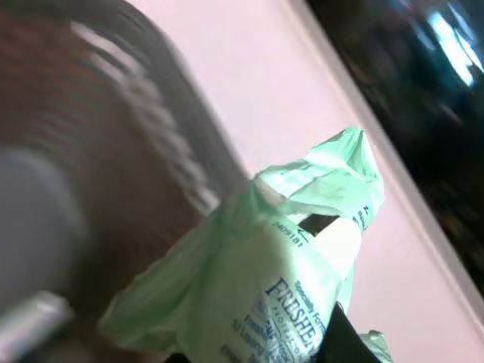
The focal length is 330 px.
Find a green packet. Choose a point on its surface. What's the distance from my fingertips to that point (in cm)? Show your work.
Where the fingertips would meet: pixel (262, 298), depth ≈ 9.5 cm
Green packet: pixel (230, 303), depth ≈ 6.6 cm
Ahead = object depth − fingertip depth = 6.6 − 9.5 = -2.9 cm
Right of the fingertips ≈ -0.6 cm
Down from the fingertips ≈ -0.9 cm
Distance = √(ahead² + right² + down²) = √((-2.9)² + (-0.6)² + (-0.9)²) = 3.1 cm
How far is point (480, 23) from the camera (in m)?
1.073
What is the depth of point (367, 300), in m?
0.593
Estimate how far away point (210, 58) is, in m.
0.535
